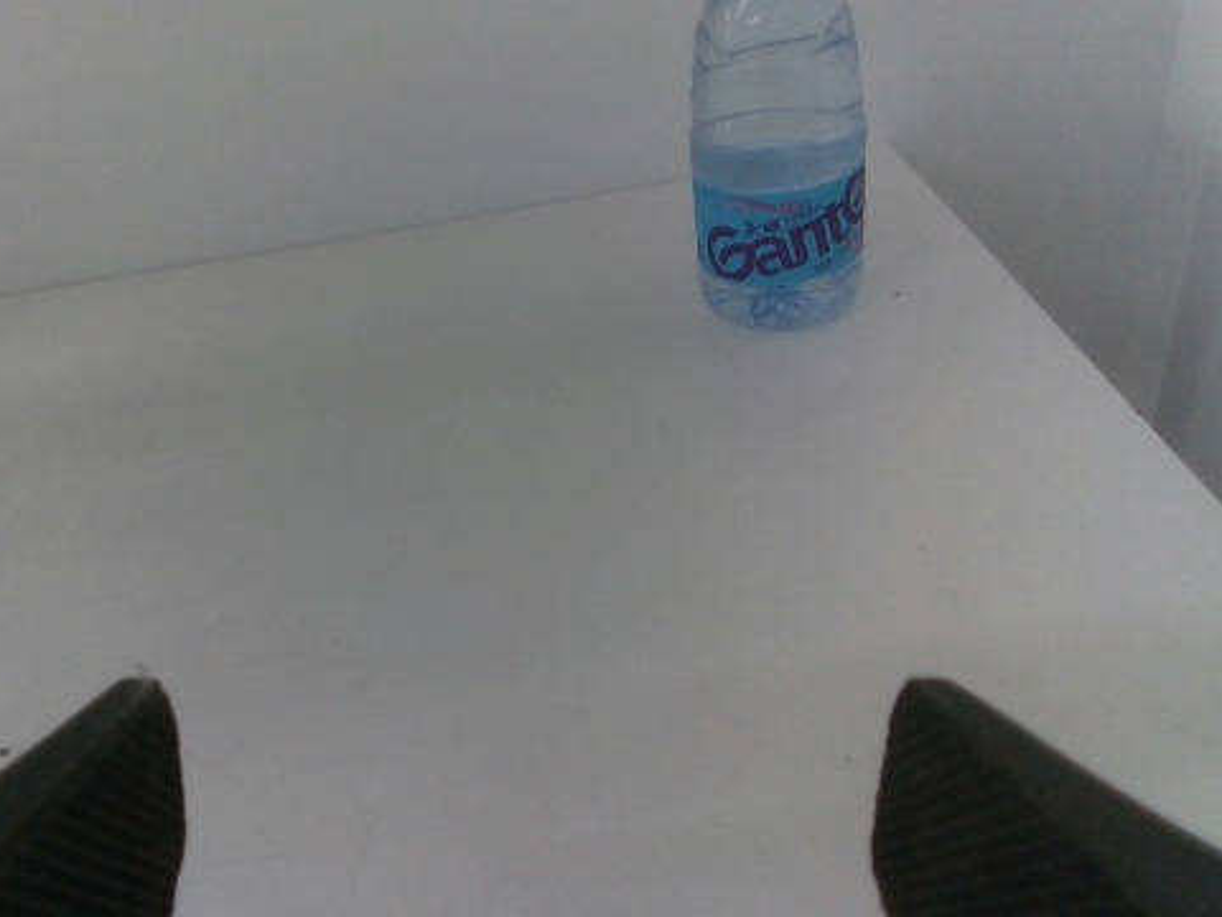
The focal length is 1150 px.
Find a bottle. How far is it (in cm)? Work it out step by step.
Location: (777, 98)
Edges: (693, 164), (864, 164)
Apparent size = 864 - 693 = 171 px
Actual size ≈ 6.3 cm
Distance from the camera = focal length * actual size / apparent size = 1150 * 6.3 / 171 = 42.4 cm
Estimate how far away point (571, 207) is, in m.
0.610
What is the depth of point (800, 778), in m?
0.285
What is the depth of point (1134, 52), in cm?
58.4
